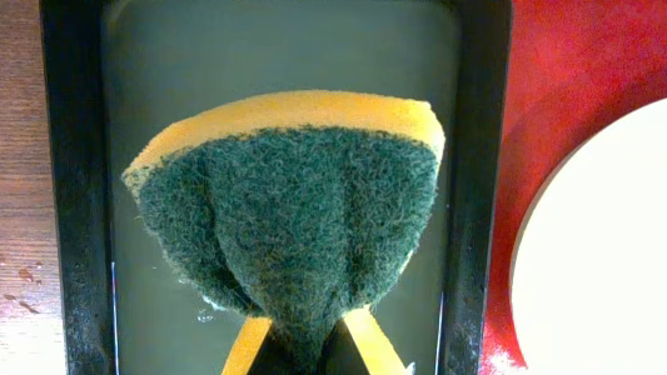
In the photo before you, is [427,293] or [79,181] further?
[427,293]

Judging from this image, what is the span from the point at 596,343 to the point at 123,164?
0.894ft

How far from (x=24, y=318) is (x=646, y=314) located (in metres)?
0.341

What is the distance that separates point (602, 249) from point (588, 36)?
11.2cm

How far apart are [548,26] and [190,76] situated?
18.0 cm

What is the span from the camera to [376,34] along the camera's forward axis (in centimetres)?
20.1

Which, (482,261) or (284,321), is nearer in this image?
(284,321)

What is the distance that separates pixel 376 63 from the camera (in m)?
0.203

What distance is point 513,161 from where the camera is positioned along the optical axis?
0.706 ft

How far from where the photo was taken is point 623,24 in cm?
21.1

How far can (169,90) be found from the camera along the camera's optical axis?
197 millimetres

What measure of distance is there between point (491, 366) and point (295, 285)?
0.651 feet

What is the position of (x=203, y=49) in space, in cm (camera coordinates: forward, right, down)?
(19.6, -6.4, -6.8)

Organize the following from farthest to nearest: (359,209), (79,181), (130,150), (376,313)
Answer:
(376,313), (130,150), (79,181), (359,209)

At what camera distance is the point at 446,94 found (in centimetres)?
20.7

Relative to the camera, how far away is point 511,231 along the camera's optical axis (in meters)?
0.220

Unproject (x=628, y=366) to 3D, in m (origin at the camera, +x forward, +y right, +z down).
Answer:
(0.236, 0.166, 0.101)

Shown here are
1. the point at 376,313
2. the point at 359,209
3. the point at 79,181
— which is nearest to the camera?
the point at 359,209

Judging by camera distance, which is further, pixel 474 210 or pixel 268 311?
pixel 474 210

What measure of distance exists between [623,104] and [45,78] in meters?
0.271

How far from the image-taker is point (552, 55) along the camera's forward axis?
0.210 meters

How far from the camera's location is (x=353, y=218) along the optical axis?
0.075m

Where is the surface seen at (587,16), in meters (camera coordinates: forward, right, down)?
(0.209, 0.127, -0.086)
